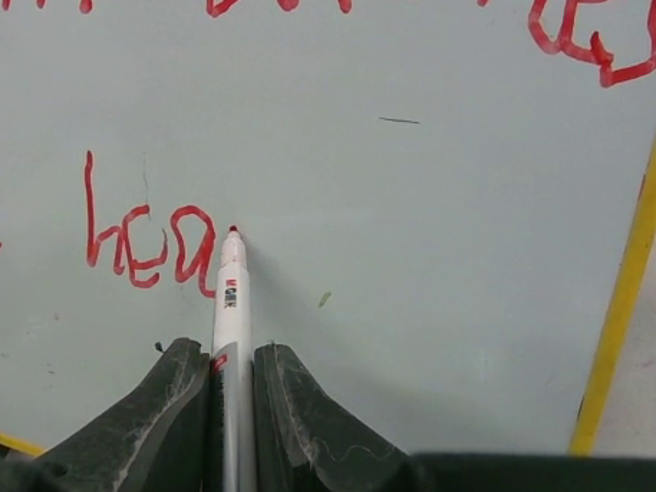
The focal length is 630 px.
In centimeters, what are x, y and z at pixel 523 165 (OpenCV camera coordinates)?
(5.3, -2.2, 18.2)

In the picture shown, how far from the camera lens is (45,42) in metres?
0.21

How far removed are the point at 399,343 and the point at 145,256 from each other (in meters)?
0.10

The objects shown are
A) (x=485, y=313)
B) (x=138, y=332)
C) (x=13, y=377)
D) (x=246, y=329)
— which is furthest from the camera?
(x=13, y=377)

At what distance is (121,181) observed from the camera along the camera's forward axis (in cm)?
22.2

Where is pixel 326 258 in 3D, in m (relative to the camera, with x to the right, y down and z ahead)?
(-0.001, 0.004, 0.207)

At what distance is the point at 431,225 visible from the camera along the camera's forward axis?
7.64 inches

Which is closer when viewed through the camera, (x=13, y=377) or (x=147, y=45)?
(x=147, y=45)

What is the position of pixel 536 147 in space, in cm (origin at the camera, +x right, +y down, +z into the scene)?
(5.6, -2.7, 18.0)

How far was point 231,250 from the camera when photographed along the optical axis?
0.20 metres

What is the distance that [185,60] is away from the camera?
7.93 inches

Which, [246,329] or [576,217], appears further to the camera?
[576,217]

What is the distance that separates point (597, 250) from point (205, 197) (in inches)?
4.78

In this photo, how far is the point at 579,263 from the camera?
185 mm

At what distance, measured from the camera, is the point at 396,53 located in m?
0.18

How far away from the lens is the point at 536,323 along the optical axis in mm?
193

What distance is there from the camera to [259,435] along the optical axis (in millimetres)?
108

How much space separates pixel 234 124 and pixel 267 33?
0.098 ft

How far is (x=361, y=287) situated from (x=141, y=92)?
0.10 m

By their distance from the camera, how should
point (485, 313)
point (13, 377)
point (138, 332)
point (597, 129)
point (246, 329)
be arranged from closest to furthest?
point (246, 329), point (597, 129), point (485, 313), point (138, 332), point (13, 377)

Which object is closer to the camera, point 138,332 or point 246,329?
point 246,329

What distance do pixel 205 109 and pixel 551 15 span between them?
10.4 centimetres
